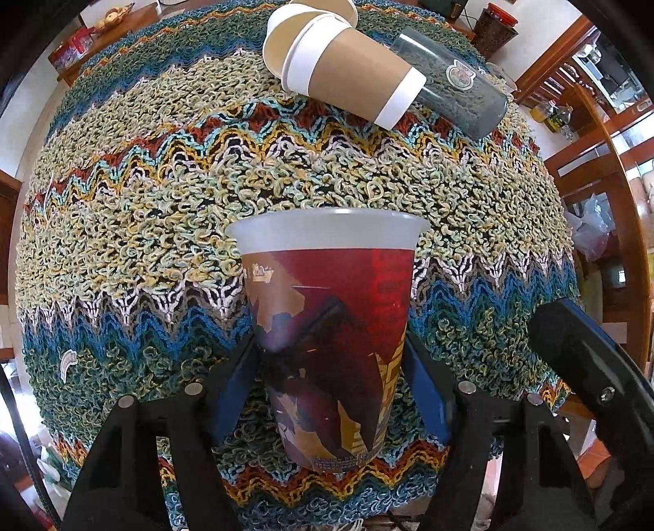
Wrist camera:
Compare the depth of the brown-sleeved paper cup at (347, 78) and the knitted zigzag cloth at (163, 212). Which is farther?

The knitted zigzag cloth.

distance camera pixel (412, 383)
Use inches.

3.6 inches.

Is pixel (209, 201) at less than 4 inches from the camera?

Nope.

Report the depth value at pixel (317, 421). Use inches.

3.4 inches.

